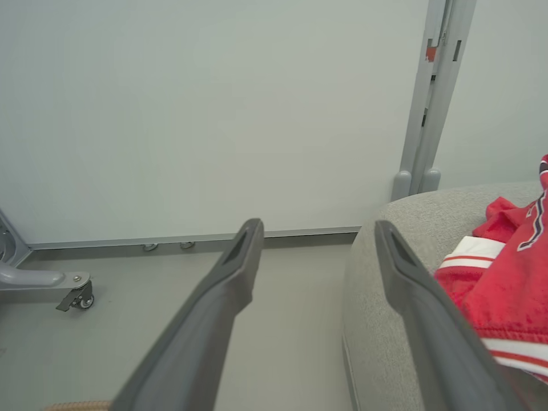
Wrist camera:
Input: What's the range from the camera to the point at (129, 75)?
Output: The camera is 52.0 cm from the point at (129, 75).
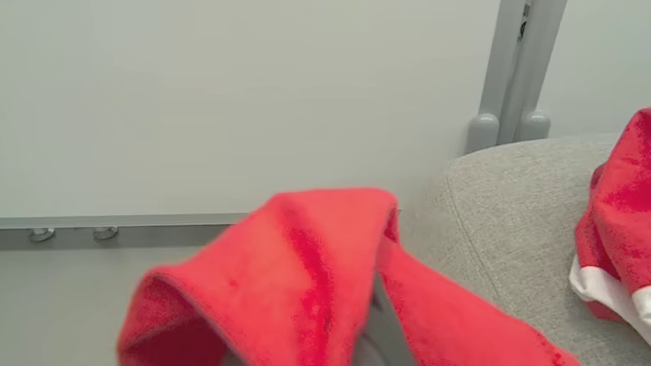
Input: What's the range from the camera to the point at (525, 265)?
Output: The camera is 32.8 cm from the point at (525, 265).
